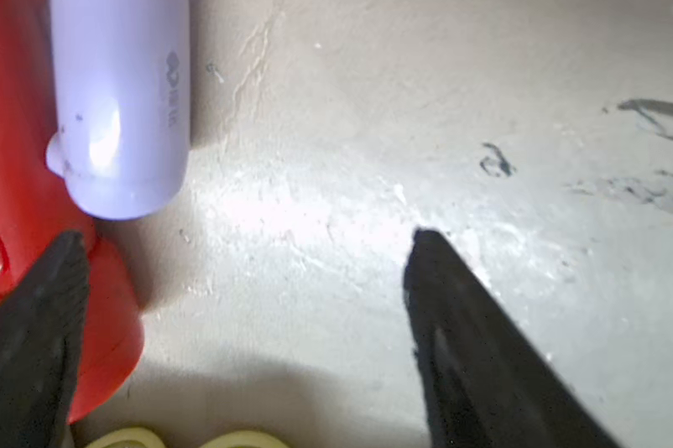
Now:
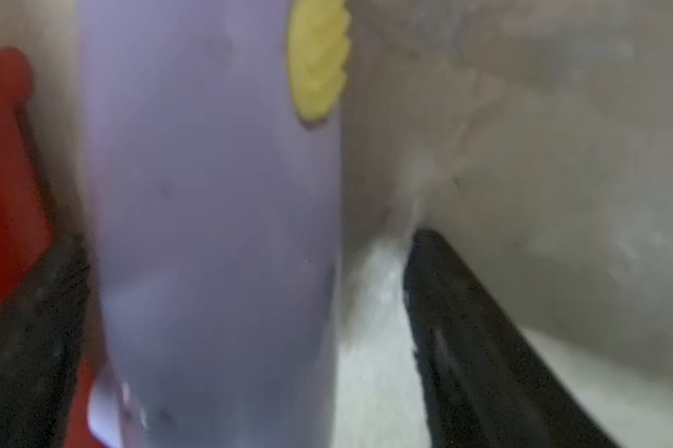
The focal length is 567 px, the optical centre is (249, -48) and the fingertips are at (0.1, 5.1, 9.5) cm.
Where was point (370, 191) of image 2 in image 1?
[243, 27]
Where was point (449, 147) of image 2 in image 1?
out of view
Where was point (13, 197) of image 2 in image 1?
[32, 52]
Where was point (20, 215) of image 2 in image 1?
[37, 65]
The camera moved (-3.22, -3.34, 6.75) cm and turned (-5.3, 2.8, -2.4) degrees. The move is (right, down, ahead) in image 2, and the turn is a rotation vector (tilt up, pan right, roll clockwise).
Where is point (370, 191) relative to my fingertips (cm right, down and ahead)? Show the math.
Same point in image 1: (243, 27)
Lens distortion: small
Corrected for the turn = (243, 27) rotated by (5.3, -2.8, 2.4) degrees = (213, -27)
Shift in y = -27 - 191 = -218 px
Pixels from centre = -27 - (-48) = 21 px
Depth = (focal length × move down - pixels from centre × move ahead) / shift = (567 × (-3.34) - 21 × 6.75) / (-218) = (-1893.78 - 141.75) / (-218) = -2035.53 / (-218) = 9.3 cm
Right of the camera ≈ 2.0 cm
Down from the camera ≈ 3.7 cm
Offset = (right, down, depth) - fingertips = (2.0, 3.7, 9.3) - (0.1, 5.1, 9.5) = (1.9, -1.4, -0.2) cm
If I closed now, would that point be between the fingertips? maybe
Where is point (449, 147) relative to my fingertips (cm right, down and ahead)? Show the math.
Same point in image 1: out of view, so can't triangulate
Estimated depth ≈ 9.2 cm
Right of the camera ≈ 3.3 cm
Down from the camera ≈ 3.0 cm
Offset = (right, down, depth) - fingertips = (3.3, 3.0, 9.2) - (0.1, 5.1, 9.5) = (3.2, -2.1, -0.3) cm
If I closed now, would that point be between the fingertips? no
